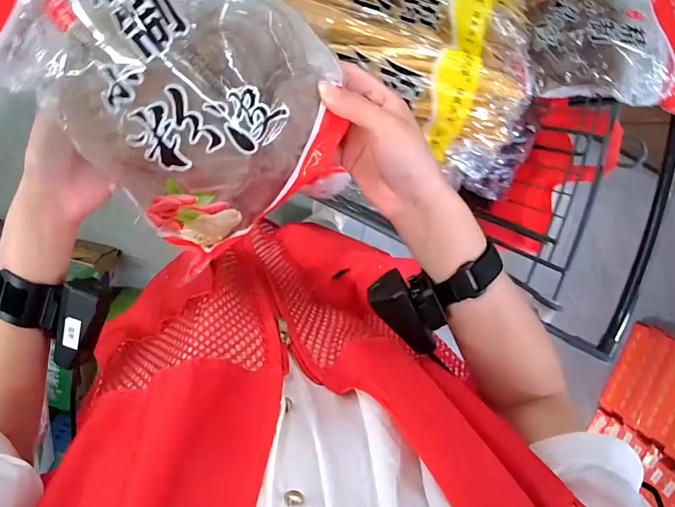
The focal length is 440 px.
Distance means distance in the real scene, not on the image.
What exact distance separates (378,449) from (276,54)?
0.785 ft

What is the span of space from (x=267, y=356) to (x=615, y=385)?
6.697 ft

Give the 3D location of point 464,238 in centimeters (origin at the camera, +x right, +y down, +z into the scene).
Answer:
(9.3, -1.0, 31.3)

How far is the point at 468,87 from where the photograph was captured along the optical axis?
1.436ft

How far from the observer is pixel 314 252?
50.4 centimetres

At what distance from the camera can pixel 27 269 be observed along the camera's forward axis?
0.823ft

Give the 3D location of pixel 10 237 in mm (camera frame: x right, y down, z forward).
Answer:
(-225, -8, 244)

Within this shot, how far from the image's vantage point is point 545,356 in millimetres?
321

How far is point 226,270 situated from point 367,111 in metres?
0.199

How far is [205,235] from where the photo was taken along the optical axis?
289 mm

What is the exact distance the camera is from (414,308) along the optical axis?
12.31 inches

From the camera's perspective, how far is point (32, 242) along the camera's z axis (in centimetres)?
25.0

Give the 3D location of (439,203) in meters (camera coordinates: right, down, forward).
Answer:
(0.072, -0.034, 0.300)

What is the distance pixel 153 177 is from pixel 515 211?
51.5 cm

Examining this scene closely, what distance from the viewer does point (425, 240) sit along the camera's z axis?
0.317 m

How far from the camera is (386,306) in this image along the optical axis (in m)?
0.319
